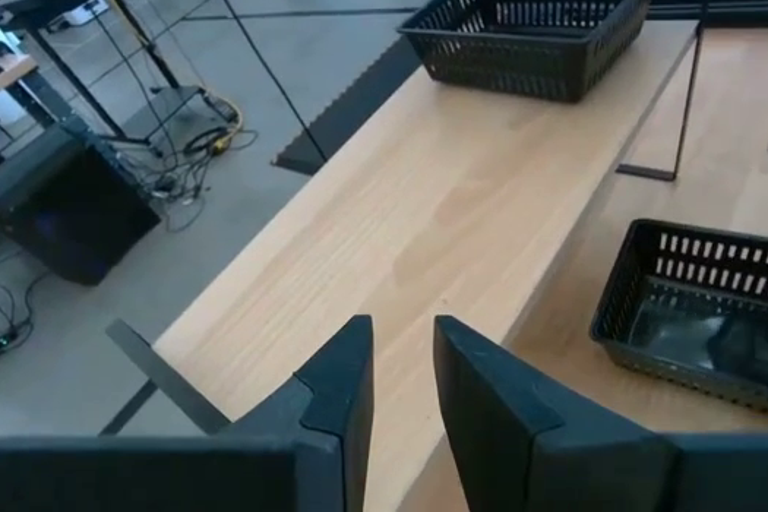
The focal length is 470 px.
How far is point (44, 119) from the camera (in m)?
2.481
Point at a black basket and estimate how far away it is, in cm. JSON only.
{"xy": [710, 316], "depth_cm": 34.4}
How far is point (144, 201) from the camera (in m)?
2.493
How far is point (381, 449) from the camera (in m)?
0.212
